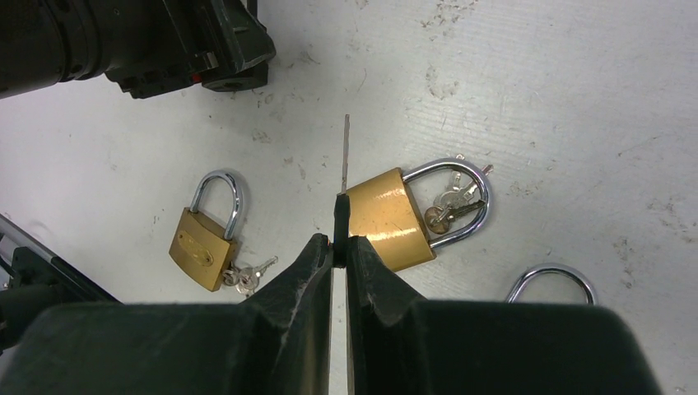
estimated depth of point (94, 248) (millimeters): 407
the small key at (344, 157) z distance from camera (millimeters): 273
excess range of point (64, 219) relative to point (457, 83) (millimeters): 191
